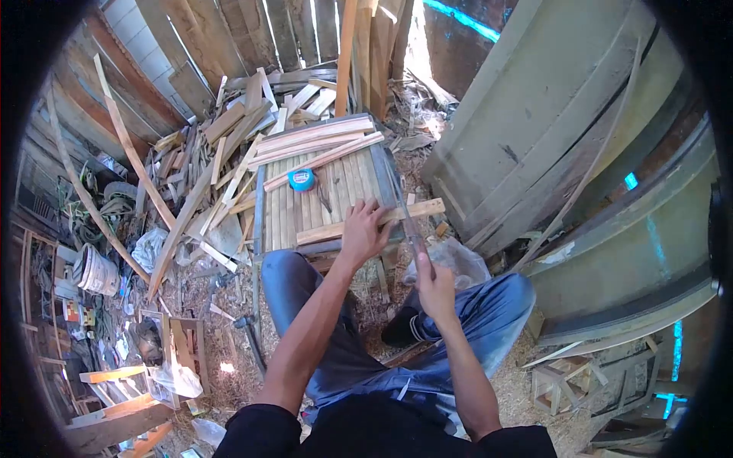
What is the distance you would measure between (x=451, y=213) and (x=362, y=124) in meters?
0.453

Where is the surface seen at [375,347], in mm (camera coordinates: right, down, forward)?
(19, 380, 742)

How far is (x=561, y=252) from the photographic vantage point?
0.488m

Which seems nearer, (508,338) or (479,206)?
(508,338)

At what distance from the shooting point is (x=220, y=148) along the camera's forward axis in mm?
783

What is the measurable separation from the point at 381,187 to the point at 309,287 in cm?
27.4

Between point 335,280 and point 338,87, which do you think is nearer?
point 335,280

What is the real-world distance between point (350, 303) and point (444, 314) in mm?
478

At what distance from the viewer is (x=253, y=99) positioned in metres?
0.777

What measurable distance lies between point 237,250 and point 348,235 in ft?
2.111

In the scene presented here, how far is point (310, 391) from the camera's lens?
0.398 metres

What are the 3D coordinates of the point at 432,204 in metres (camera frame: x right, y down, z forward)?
(0.132, -0.067, 0.486)

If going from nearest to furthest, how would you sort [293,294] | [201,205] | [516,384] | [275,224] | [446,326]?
[446,326]
[293,294]
[275,224]
[516,384]
[201,205]

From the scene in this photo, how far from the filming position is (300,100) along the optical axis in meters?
0.862

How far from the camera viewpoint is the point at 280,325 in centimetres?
38.6

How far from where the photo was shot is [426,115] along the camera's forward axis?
1127mm

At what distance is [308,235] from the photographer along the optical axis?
0.480 meters

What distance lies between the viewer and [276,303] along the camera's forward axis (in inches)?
15.16

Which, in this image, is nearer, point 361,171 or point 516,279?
point 516,279

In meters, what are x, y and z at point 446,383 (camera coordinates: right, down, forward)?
(0.161, 0.311, 0.405)

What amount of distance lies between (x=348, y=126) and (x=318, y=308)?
0.475m

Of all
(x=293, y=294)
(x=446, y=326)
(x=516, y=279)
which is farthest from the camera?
(x=516, y=279)

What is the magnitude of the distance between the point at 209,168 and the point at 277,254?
2.414 feet
